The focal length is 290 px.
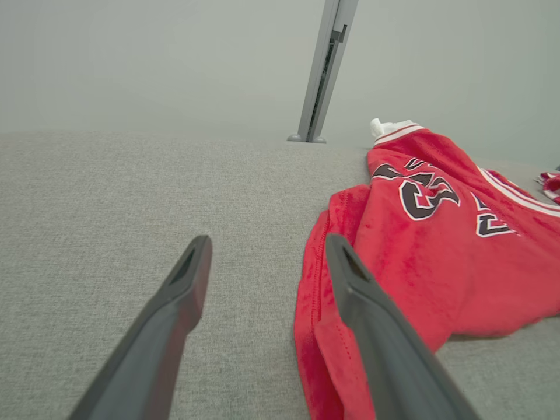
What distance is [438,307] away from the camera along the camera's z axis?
192 millimetres

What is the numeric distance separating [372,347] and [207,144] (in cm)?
37.8

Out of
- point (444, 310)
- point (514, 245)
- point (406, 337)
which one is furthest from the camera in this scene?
point (514, 245)

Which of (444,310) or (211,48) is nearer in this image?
(444,310)

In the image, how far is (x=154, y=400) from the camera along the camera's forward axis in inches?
2.19

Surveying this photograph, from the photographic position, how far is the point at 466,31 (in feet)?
2.27

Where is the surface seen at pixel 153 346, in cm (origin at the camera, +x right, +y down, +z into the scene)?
(-2.8, 3.1, 6.2)

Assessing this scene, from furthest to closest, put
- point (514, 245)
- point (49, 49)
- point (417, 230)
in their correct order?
point (49, 49)
point (514, 245)
point (417, 230)

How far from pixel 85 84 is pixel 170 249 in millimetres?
632

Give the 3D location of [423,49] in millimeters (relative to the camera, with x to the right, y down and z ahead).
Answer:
(349, -390, 702)

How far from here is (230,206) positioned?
0.28 meters

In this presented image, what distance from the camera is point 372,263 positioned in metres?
0.20

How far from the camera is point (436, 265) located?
21.3 cm

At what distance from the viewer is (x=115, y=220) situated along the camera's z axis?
239 millimetres

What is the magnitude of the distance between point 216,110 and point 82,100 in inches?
12.15

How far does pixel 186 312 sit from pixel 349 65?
2.478 feet

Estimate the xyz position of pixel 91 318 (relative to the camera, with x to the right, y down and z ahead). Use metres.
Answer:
(-0.117, 0.068, 0.170)

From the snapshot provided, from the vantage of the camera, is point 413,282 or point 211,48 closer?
point 413,282

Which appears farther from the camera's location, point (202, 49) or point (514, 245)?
point (202, 49)

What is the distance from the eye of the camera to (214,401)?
0.15 metres

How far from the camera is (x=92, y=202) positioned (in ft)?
0.83

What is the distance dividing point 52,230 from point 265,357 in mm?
196

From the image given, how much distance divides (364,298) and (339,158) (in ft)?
1.16
